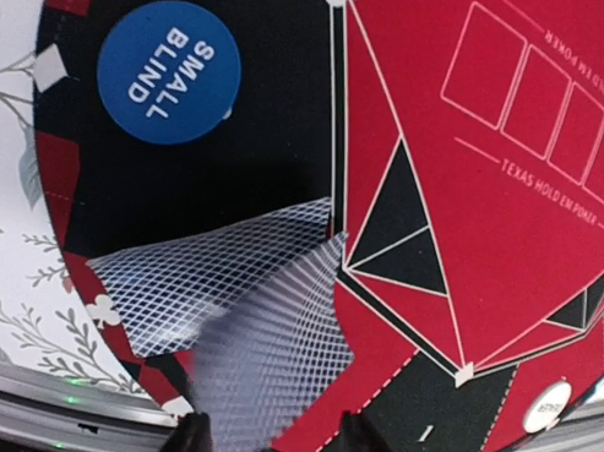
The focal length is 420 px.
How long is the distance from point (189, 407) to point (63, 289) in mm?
78

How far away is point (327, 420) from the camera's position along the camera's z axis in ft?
0.652

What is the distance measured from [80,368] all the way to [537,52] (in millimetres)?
249

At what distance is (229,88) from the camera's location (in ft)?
0.436

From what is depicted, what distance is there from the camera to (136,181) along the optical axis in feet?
0.448

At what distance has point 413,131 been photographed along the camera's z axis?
15.8 centimetres

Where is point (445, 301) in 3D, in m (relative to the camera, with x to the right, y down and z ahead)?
(0.070, 0.037, 0.192)

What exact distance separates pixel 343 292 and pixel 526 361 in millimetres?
150

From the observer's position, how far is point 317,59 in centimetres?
13.9

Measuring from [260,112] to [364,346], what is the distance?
11.4cm

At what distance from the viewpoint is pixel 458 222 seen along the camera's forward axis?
0.585 feet

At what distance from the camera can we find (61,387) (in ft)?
0.577

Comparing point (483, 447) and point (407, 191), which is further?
point (483, 447)

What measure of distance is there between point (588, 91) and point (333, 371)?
0.632ft

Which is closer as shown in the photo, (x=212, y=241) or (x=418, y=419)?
(x=212, y=241)

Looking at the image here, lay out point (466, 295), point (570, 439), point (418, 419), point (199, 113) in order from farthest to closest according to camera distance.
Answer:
point (570, 439)
point (418, 419)
point (466, 295)
point (199, 113)

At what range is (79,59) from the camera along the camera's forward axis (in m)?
0.117

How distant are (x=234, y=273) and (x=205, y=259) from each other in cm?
1.2

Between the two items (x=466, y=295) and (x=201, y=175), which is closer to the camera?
(x=201, y=175)

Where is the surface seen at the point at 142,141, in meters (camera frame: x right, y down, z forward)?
(-0.054, -0.029, 0.132)

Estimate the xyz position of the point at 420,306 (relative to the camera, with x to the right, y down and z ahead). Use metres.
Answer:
(0.056, 0.038, 0.189)

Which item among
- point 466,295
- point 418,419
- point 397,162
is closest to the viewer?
point 397,162

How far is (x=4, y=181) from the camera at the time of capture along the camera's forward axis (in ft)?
0.408
